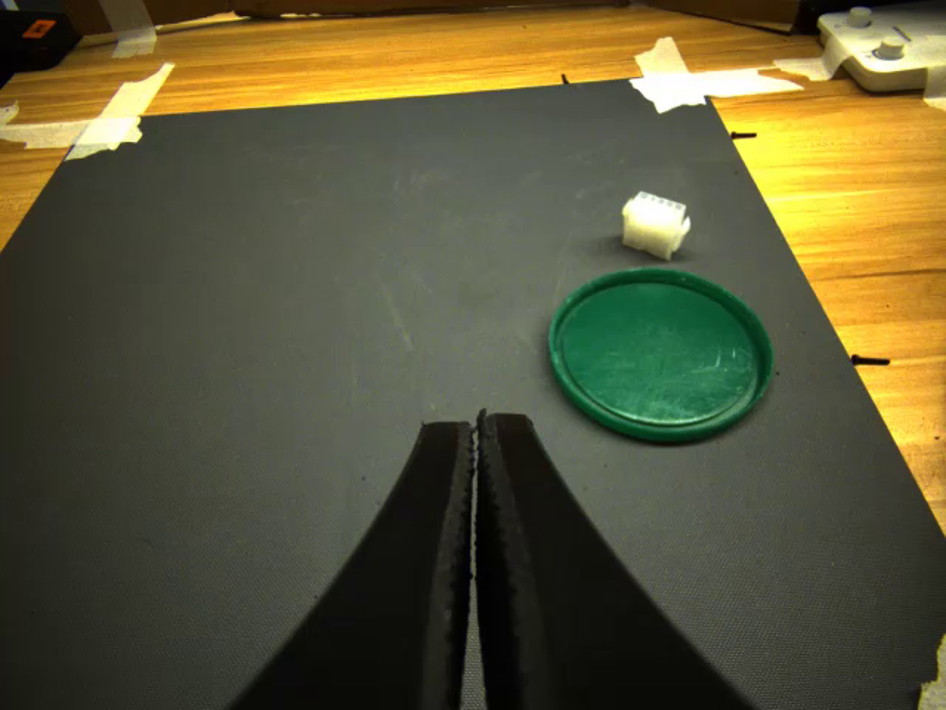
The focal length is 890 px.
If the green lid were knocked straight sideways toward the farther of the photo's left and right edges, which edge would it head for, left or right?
Left.
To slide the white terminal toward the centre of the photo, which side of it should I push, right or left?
Right.
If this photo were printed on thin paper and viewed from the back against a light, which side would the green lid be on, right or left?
Left.
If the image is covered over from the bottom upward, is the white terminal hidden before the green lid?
No.
